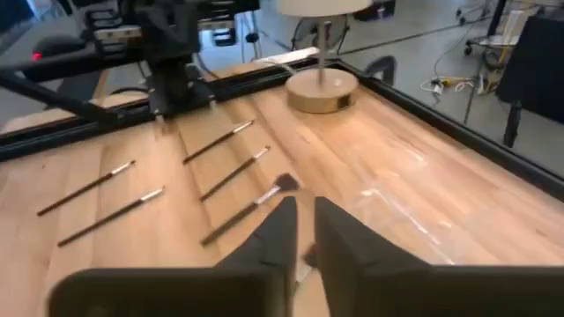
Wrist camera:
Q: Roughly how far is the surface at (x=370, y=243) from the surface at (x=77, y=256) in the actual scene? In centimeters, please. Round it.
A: 38 centimeters.
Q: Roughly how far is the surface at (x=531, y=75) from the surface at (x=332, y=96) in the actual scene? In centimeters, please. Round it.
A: 202 centimeters.
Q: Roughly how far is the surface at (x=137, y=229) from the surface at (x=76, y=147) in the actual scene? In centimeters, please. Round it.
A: 27 centimeters.
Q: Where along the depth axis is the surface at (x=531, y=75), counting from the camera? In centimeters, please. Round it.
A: 180 centimeters.
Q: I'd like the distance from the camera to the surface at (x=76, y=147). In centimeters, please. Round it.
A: 51 centimeters.
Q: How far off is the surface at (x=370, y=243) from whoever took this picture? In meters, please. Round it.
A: 0.07 meters.
